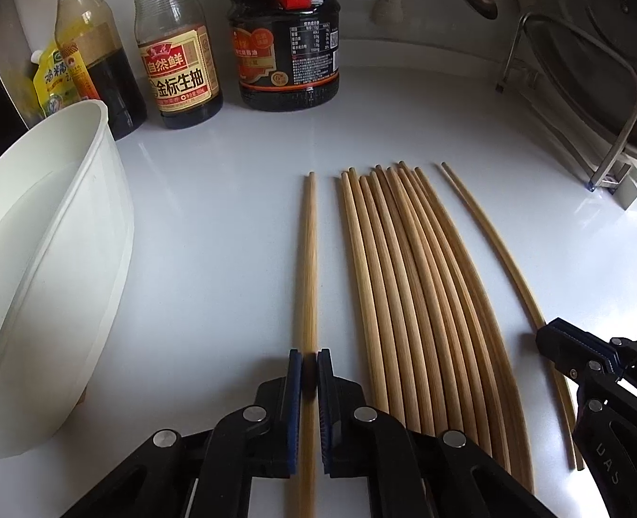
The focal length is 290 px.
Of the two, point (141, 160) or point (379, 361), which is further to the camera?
point (141, 160)

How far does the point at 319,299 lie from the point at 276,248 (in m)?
0.04

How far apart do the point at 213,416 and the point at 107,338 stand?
0.244 ft

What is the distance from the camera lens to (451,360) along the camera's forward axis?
0.12 metres

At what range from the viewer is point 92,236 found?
10.2 centimetres

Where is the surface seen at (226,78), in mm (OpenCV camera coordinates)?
(-117, -239, 311)

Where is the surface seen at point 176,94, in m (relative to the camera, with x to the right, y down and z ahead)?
(-0.127, -0.154, 0.209)

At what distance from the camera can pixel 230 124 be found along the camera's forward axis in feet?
0.79

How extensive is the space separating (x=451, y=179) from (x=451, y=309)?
0.362ft

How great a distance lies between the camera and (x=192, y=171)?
0.675 ft

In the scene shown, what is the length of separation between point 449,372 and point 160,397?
14.3 centimetres

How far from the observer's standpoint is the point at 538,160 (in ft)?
0.75

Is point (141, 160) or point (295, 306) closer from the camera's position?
point (295, 306)

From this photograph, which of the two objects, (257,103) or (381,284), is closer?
(381,284)

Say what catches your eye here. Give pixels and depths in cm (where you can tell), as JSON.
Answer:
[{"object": "white tub", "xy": [27, 276]}, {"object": "metal rack", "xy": [628, 127]}, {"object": "dark jar", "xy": [286, 51], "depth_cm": 19.4}, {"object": "white counter", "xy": [215, 215], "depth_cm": 17.9}, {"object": "single chopstick", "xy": [308, 262], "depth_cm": 15.4}]

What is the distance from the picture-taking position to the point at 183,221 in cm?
17.7

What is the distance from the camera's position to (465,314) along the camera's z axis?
0.14 meters

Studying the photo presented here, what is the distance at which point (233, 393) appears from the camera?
0.12 m
